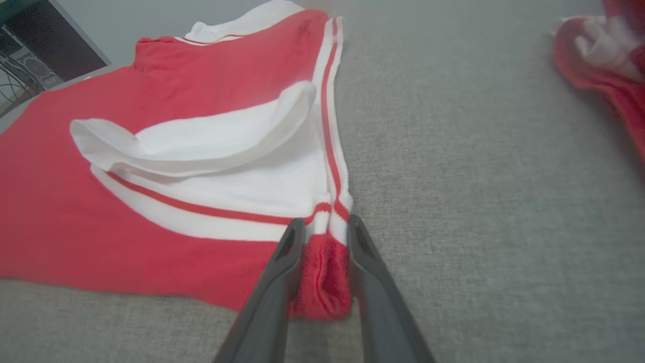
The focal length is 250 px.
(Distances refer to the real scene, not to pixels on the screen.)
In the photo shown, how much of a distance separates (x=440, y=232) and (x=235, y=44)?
208 mm

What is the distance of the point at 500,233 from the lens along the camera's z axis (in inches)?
3.54

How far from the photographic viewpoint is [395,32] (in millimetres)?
166

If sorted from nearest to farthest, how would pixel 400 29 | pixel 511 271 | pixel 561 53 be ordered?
1. pixel 511 271
2. pixel 561 53
3. pixel 400 29

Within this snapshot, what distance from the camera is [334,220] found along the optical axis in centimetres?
10.0

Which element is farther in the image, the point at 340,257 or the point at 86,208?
the point at 86,208

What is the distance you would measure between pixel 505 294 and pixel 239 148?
12.2cm

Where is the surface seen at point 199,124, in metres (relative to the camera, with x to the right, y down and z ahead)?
(-0.075, -0.047, 0.151)

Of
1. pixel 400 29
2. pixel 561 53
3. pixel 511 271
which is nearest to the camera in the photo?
pixel 511 271

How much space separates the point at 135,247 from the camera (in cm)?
12.0

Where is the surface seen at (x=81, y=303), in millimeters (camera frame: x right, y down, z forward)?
(-122, 52, 121)

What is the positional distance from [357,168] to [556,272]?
8.3 cm

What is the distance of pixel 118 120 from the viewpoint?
7.04 inches

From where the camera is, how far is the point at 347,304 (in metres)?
0.09

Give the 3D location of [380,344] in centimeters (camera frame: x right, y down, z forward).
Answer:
(1.3, 3.2, 5.6)

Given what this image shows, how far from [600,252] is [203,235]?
0.15 metres

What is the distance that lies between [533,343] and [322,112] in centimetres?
13.1

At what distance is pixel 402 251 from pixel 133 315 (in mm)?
121

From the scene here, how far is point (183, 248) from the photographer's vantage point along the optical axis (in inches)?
4.46

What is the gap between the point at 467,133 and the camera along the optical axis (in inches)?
4.47

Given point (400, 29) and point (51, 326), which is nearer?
point (51, 326)

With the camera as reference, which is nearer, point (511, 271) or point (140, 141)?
point (511, 271)

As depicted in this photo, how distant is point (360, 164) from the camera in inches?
4.71
